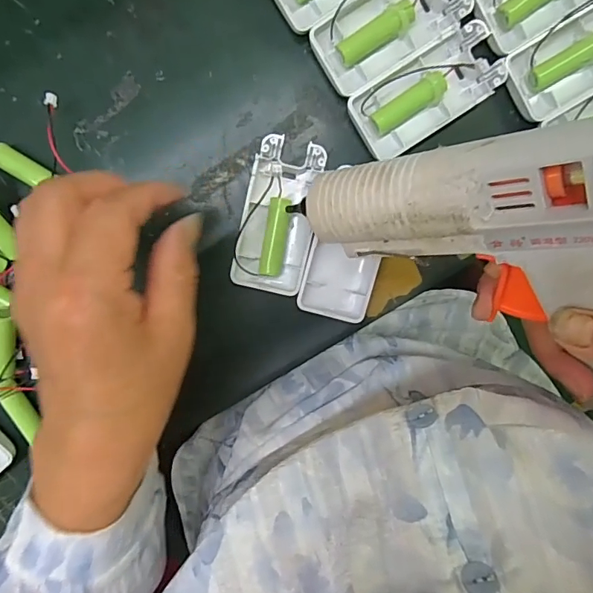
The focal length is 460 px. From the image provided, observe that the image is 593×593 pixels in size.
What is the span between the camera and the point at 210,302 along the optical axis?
1.037 ft

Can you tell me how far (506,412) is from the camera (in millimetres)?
235

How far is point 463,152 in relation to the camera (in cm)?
19.7

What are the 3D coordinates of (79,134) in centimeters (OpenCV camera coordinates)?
(-13.7, -10.2, 29.3)

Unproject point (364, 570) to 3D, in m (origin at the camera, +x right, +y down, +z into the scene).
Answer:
(0.028, 0.112, 0.189)

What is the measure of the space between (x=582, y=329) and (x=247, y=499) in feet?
0.58

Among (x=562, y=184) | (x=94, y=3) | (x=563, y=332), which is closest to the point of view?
(x=562, y=184)

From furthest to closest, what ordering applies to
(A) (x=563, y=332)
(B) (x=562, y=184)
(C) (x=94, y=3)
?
(C) (x=94, y=3), (A) (x=563, y=332), (B) (x=562, y=184)

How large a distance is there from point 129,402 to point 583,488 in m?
0.19

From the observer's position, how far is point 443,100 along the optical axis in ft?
0.98

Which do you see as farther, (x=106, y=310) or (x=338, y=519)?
(x=338, y=519)

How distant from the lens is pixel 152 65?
289mm

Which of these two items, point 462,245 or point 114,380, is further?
point 462,245

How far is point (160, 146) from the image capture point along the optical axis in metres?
0.30

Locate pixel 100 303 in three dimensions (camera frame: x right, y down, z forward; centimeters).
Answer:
(-7.8, 0.3, 18.4)

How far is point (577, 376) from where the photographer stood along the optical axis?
9.23 inches

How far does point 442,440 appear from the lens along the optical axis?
208mm

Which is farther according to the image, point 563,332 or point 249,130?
point 249,130

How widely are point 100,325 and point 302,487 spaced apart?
124 mm

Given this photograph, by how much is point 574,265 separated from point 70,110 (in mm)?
295

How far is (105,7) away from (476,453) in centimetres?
32.2

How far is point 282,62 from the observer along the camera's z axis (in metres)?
0.29

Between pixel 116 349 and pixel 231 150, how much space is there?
162 mm
